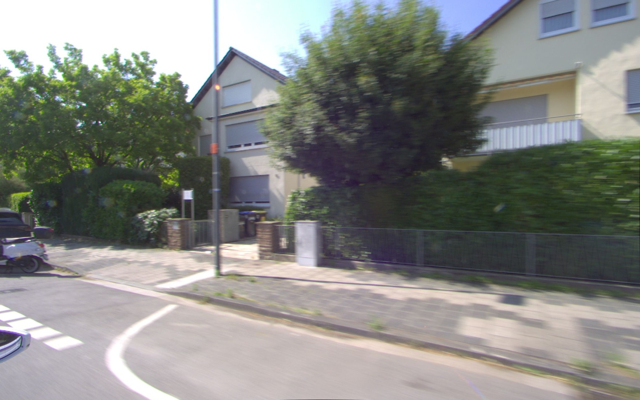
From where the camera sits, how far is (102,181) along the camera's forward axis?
13.9 metres

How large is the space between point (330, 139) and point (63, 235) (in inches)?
626

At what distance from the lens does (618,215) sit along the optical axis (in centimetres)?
526

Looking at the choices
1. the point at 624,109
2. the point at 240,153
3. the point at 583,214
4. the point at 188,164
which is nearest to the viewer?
the point at 583,214

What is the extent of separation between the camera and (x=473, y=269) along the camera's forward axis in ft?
21.0

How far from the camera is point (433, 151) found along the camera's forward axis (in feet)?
24.7

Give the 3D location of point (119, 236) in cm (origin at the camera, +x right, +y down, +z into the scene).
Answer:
(-797, 114, 1299)

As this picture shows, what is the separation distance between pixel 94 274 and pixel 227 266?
10.7 ft

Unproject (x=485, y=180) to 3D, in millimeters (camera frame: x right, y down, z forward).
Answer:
(3320, -496, 6575)

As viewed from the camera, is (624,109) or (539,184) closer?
(539,184)

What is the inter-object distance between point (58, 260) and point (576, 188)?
1297cm

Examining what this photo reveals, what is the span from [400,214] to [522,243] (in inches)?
93.3

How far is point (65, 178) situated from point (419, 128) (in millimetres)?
21398

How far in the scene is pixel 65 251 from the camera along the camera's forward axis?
1126 cm

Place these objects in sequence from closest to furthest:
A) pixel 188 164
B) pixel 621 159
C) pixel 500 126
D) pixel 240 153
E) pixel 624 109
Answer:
1. pixel 621 159
2. pixel 624 109
3. pixel 500 126
4. pixel 188 164
5. pixel 240 153

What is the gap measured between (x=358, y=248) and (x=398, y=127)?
2835 millimetres

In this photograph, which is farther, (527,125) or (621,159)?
(527,125)

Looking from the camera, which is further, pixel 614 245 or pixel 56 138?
pixel 56 138

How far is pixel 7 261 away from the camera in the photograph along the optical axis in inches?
316

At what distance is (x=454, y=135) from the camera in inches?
297

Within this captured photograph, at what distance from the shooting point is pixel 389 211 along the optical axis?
24.5 feet

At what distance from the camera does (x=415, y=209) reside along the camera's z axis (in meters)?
7.11

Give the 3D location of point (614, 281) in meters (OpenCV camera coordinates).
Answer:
(5.00, 1.23, 5.56)
